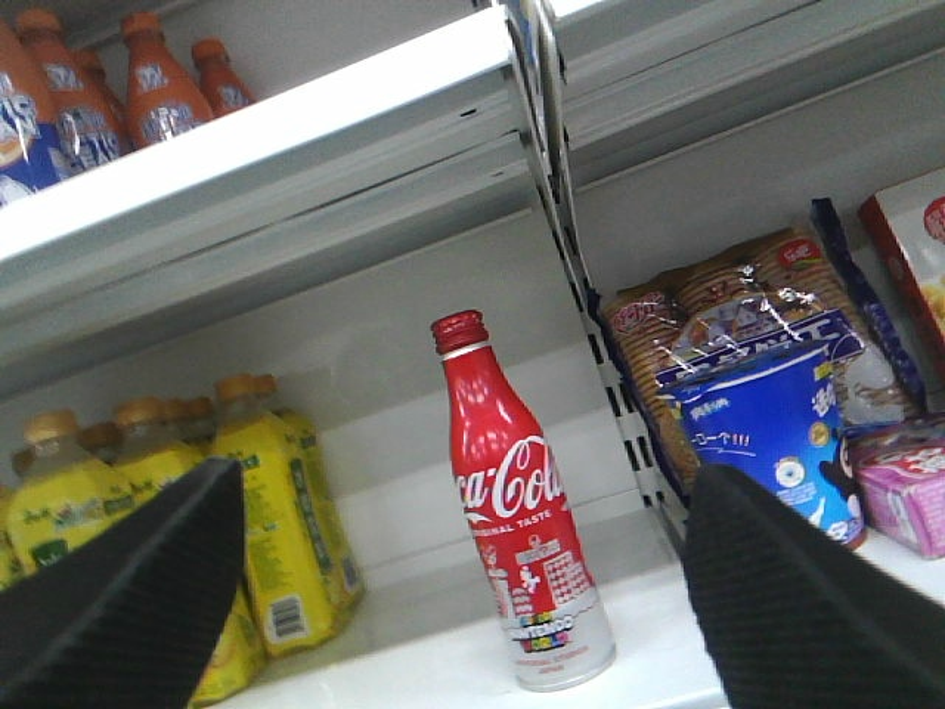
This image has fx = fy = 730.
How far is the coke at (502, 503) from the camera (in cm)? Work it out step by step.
Physical span ≈ 5.2 cm
Edge pixels: (464, 516), (561, 485)
Span in the image = √((561 - 464)² + (516 - 485)²) = 102 px
Depth = focal length × physical span / span in the image = 730 × 5.2 / 102 = 37.2 cm
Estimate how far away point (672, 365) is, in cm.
54.7
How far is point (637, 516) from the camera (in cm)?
59.7
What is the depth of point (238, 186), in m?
0.348
